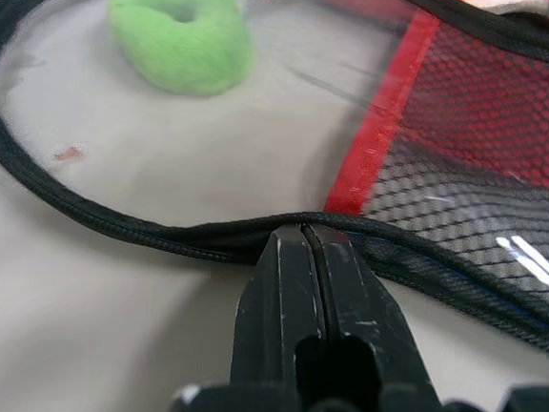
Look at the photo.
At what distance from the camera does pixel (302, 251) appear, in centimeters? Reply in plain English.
Looking through the camera, pixel (302, 251) is about 7.5 centimeters away.
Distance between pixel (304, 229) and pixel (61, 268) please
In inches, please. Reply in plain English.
The Euclidean distance from pixel (304, 229) to pixel (61, 268) measures 2.5 inches.
